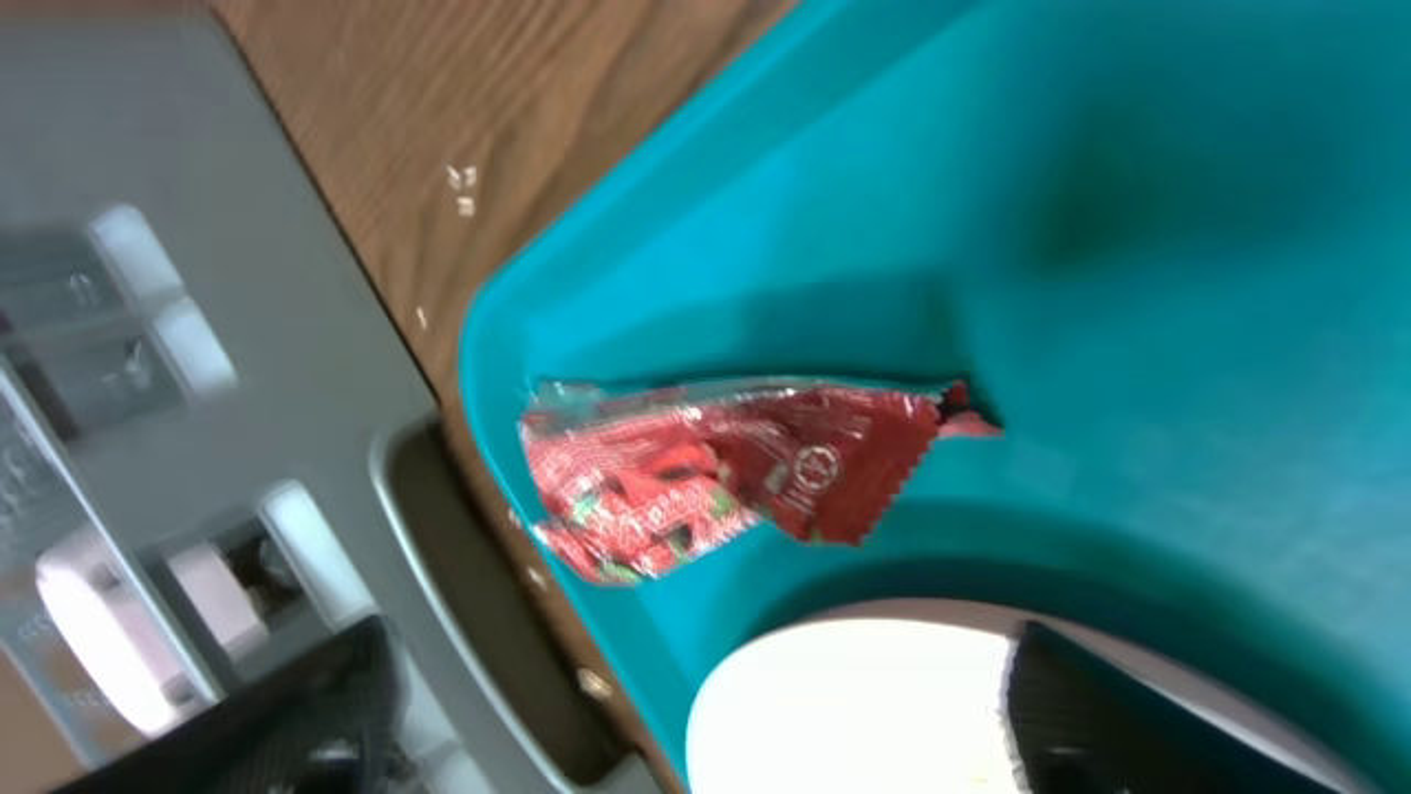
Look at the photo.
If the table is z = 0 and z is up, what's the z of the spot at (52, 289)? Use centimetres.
8.4 cm

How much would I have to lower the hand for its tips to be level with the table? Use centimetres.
9.0 cm

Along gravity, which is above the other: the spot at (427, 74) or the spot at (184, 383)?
the spot at (184, 383)

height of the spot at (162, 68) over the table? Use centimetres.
2.8 cm

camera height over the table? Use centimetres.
14.8 cm

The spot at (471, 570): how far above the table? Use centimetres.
1.6 cm

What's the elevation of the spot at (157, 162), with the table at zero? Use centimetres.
4.4 cm

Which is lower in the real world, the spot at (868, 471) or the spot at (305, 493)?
the spot at (868, 471)

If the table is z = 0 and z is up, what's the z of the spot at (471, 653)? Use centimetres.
3.7 cm

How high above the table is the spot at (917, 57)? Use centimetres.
0.0 cm

